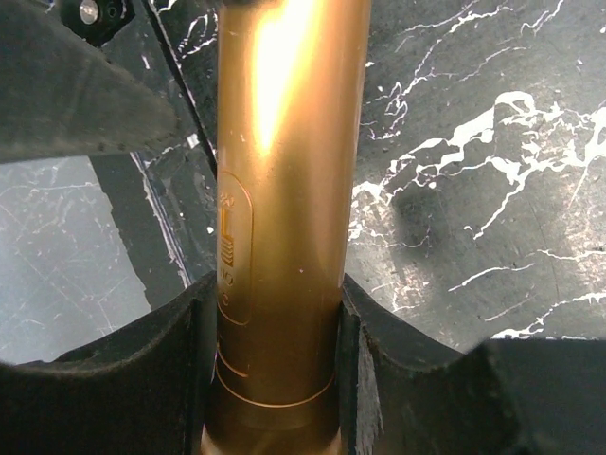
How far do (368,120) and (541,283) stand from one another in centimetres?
15.0

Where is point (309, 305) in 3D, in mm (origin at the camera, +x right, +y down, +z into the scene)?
(1, 19, 98)

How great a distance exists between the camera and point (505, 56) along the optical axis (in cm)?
24.2

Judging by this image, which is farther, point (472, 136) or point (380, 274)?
point (380, 274)

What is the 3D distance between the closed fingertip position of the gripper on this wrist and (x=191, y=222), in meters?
0.217

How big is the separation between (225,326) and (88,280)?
359 millimetres

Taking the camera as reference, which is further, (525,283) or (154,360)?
(525,283)

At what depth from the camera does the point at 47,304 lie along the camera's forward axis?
0.437 meters

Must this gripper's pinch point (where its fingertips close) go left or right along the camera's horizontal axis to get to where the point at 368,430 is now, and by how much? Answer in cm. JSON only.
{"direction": "right", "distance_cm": 2.3}

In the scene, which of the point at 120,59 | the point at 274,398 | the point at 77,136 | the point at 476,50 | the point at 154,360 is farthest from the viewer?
the point at 120,59

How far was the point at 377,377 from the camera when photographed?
0.074 meters

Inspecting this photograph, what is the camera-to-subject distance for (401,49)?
0.862 feet

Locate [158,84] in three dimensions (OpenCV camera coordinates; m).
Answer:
(-0.121, -0.119, 0.341)

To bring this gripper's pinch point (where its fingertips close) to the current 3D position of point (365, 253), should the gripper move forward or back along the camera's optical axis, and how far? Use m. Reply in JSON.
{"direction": "forward", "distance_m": 0.145}

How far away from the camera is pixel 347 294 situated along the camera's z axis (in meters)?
0.117

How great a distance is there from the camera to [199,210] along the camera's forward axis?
343 mm

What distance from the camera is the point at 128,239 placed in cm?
37.6

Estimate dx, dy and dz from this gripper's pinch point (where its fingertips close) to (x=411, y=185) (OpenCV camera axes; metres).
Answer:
(0.082, -0.047, 0.125)

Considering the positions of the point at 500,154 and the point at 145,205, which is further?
the point at 145,205

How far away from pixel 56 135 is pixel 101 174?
278 mm

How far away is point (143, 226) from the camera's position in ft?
1.204

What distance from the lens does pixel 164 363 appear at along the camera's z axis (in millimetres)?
83

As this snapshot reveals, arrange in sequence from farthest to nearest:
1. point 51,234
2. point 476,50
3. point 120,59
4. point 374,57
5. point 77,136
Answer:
point 51,234 → point 120,59 → point 374,57 → point 476,50 → point 77,136

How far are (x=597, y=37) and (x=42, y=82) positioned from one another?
26.7 cm

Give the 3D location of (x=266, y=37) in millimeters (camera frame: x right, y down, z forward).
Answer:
(-7, -36, 77)

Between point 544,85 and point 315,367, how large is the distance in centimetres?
22.3
